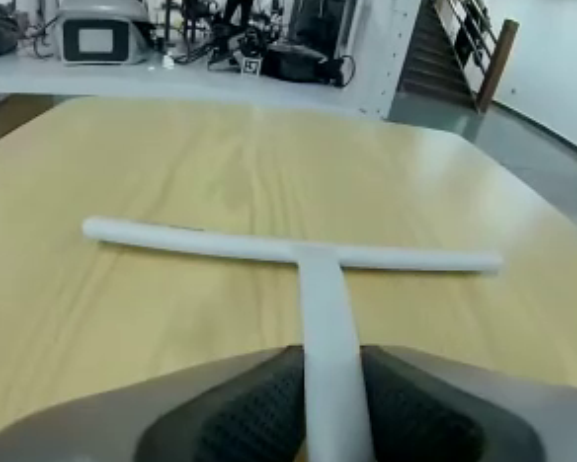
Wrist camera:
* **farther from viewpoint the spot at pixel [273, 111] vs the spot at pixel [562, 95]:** The spot at pixel [562, 95]
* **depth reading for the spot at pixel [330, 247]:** 155 millimeters
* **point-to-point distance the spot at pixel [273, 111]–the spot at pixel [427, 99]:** 3745 millimeters
